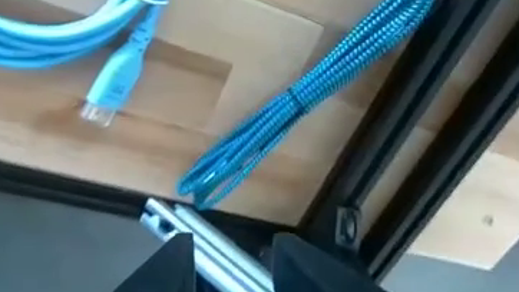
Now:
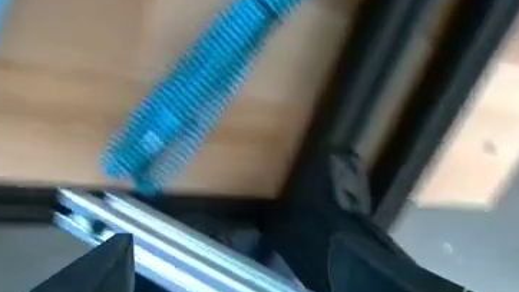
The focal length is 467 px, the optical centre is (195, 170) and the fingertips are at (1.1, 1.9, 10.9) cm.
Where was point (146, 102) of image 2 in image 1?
[211, 151]
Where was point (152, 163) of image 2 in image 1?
[209, 190]
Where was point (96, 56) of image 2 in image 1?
[184, 117]
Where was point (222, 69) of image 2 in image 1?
[263, 138]
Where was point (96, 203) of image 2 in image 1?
[169, 211]
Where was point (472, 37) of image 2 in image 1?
[464, 134]
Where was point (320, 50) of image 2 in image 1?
[341, 129]
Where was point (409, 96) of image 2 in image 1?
[411, 169]
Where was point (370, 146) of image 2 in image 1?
[373, 204]
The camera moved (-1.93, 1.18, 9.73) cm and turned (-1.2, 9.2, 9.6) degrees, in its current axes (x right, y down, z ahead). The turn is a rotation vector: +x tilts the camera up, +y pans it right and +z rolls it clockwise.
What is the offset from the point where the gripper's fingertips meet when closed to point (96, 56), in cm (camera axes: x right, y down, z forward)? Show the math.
Same point in image 1: (184, 117)
Lens distortion: small
Without the rotation = (184, 117) rotated by (1.2, -9.2, -9.6) degrees = (98, 115)
Shift in y = 115 - 56 = 59 px
Pixels from centre = 115 - 170 = -55 px
Depth = (focal length * move down - pixels from centre * move ahead) / shift = (467 * 1.18 - (-55) * 9.73) / 59 = (551.06 - (-535.15)) / 59 = 1086.21 / 59 = 18.4 cm
Right of the camera = (x - centre x) * depth / focal length = (96 - 195) * 18.4 / 467 = -3.9 cm
Down from the camera = (y - centre y) * depth / focal length = (56 - 170) * 18.4 / 467 = -4.5 cm
From the fingertips = (right, down, depth) - fingertips = (-3.9, -4.5, 18.4) - (1.1, 1.9, 10.9) = (-5.0, -6.4, 7.5) cm
Would closing now pinch that exact spot? no
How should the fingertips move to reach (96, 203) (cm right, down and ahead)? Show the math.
Same point in image 1: (169, 211)
Lens distortion: small
Without the rotation = (169, 211) rotated by (1.2, -9.2, -9.6) degrees = (100, 212)
Shift in y = 212 - 203 = 9 px, too small to triangulate
Estimated depth ~ 21.8 cm
Right of the camera = (x - centre x) * depth / focal length = (96 - 195) * 21.8 / 467 = -4.6 cm
Down from the camera = (y - centre y) * depth / focal length = (203 - 170) * 21.8 / 467 = 1.5 cm
From the fingertips = (right, down, depth) - fingertips = (-4.6, 1.5, 21.8) - (1.1, 1.9, 10.9) = (-5.7, -0.4, 10.9) cm
Would closing now pinch that exact spot? no
